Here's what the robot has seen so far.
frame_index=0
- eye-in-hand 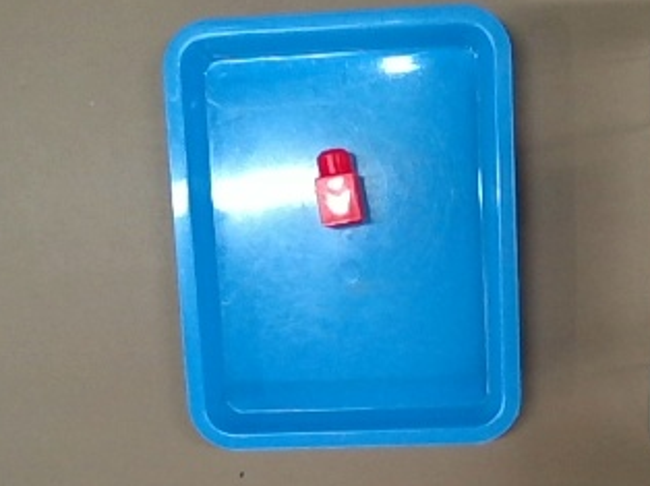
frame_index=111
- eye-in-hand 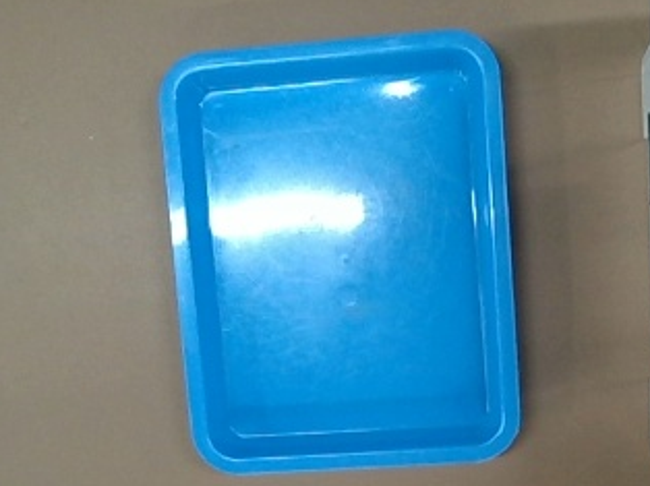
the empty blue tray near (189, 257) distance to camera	64 cm
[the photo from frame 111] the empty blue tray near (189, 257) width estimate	27 cm
